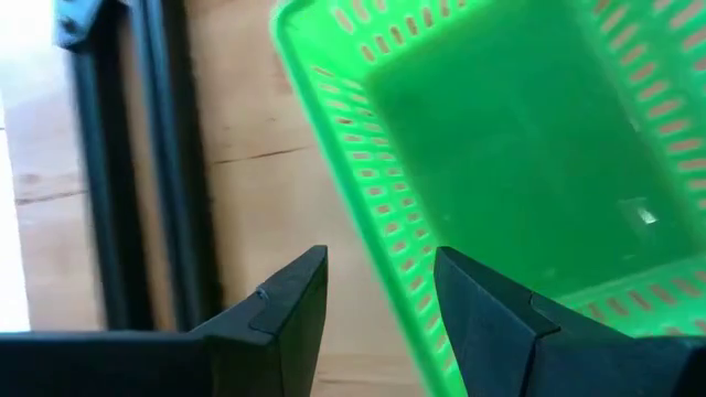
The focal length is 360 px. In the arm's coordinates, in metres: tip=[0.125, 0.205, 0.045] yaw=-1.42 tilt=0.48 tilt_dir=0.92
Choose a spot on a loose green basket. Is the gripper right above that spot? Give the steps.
Loose green basket: at (530, 143)
Spot straight below the gripper: (414, 247)
Offset right in the picture ≈ 0.045 m
Offset up in the picture ≈ 0.043 m
Picture right, in the arm's axes = (cos(yaw), sin(yaw)) = (cos(-1.42), sin(-1.42)) = (0.150, -0.989)
Picture up, in the arm's axes = (-sin(yaw), cos(yaw)) = (0.989, 0.150)
Move = offset right × picture right + offset up × picture up = 0.045 × (0.150, -0.989) + 0.043 × (0.989, 0.150) = (0.049, -0.038) m
New position = tip + move = (0.125, 0.205) + (0.049, -0.038) = (0.174, 0.167) m
Distance to move = √(0.049² + (-0.038)²) = 0.062 m
Lined up (within 0.02 m)? 0.062 ≥ 0.02, so no
